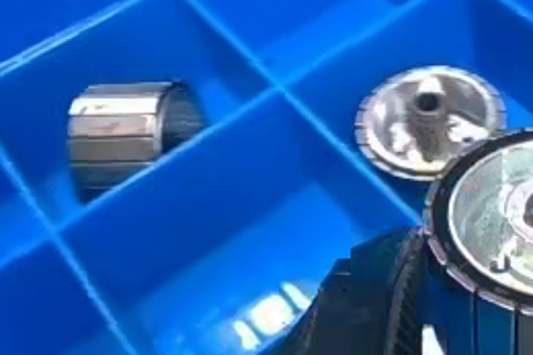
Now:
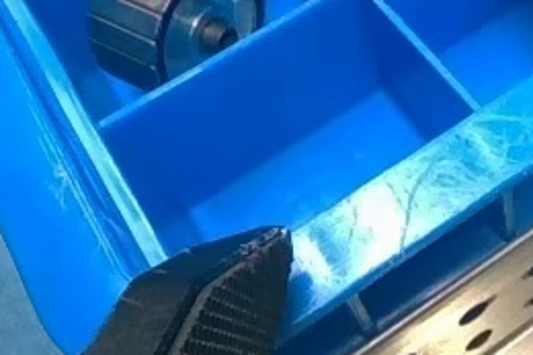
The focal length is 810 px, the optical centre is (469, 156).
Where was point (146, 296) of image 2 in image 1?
on the gripper
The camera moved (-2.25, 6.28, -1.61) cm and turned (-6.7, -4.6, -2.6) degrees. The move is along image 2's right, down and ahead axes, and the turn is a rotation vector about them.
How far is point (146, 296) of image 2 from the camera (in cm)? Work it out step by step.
In image 1: it moves with the camera, so can't triangulate
Depth ≈ 7.4 cm
